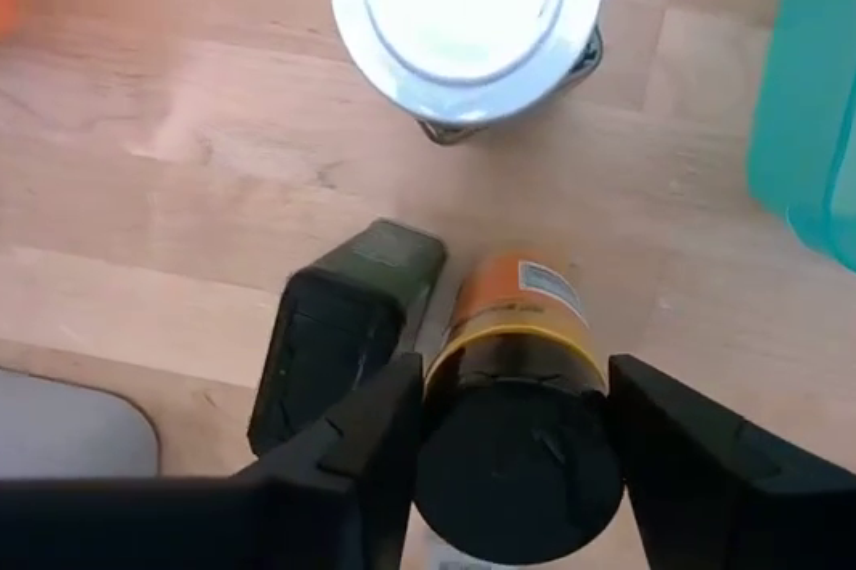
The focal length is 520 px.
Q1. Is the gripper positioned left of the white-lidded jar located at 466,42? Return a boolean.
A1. false

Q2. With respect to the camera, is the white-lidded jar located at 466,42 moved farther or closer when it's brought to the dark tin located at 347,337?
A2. farther

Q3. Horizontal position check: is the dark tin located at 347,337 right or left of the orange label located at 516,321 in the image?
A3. left

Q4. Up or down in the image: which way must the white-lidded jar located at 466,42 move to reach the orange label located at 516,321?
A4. down

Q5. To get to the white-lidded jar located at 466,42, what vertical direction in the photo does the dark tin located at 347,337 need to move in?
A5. up

